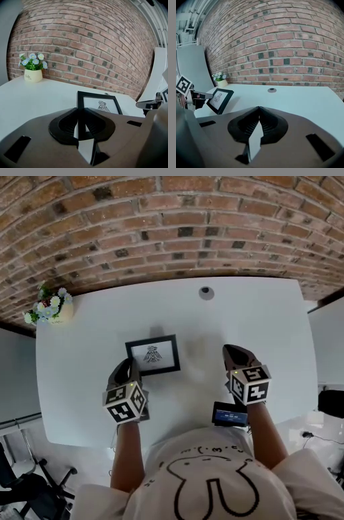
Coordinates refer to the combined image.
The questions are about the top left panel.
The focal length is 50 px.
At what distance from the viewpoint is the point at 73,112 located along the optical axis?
0.277ft

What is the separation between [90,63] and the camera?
0.361 metres

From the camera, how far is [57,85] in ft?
0.989

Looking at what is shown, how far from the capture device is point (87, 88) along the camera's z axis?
393mm

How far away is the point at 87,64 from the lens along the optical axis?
0.361 meters

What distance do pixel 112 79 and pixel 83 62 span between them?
316mm

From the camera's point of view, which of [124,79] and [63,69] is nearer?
[63,69]

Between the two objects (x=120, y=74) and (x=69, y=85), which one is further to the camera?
(x=120, y=74)

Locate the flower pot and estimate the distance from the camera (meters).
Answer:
(33,69), 0.189 meters

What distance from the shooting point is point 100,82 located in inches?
17.57

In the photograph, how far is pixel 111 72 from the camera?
424 millimetres

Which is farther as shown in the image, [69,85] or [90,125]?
[69,85]

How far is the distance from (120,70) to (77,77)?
434mm

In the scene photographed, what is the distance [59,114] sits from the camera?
65mm

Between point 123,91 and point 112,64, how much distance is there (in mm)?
423

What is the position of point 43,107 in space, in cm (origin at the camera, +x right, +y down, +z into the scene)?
(-14.5, 8.5, 13.6)

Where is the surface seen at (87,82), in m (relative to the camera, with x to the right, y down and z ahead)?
(0.032, -0.015, 0.423)

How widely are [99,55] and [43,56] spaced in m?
0.377
